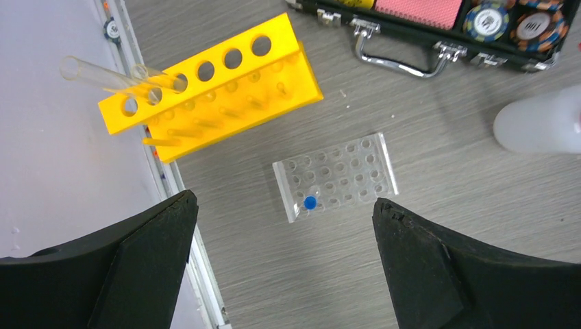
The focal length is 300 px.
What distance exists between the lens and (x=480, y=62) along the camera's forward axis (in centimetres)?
32.1

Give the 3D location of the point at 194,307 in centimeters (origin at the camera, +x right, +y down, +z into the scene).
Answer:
(-14.5, 21.6, 44.8)

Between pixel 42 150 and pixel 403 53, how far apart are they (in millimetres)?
413

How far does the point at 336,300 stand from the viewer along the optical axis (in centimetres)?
38.6

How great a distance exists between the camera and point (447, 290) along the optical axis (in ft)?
0.261

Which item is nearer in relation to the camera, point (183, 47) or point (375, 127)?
point (375, 127)

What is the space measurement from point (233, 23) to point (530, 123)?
35.4cm

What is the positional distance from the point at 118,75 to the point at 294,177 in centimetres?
22.1

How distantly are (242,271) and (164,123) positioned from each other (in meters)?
0.227

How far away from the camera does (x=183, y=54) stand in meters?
0.402

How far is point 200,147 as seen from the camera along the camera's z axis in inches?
15.65

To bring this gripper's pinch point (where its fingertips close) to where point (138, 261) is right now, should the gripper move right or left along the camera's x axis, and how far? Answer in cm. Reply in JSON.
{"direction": "left", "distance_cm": 4.4}

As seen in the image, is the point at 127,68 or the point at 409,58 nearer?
the point at 409,58

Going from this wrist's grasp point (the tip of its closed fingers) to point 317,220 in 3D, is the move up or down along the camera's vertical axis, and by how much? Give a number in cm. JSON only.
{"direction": "down", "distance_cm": 5.3}

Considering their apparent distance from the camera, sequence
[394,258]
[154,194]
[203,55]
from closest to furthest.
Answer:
[394,258], [203,55], [154,194]

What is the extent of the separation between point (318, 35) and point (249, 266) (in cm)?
31.6

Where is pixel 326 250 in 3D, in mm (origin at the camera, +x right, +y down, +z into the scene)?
(47, 111, 384)

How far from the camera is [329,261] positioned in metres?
0.385

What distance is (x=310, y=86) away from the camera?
14.25 inches

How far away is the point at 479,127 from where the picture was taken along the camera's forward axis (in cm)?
34.7

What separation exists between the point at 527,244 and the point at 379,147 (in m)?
0.207

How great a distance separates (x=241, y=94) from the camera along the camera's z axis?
378mm

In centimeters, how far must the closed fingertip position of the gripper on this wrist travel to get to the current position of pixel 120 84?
21.6

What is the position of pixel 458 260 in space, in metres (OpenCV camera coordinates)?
(0.043, 0.024, 0.075)

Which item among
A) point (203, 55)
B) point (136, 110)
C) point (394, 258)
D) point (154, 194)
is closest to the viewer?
point (394, 258)

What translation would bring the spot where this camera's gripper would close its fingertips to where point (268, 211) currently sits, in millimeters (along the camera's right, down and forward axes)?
(-25, 43, 245)
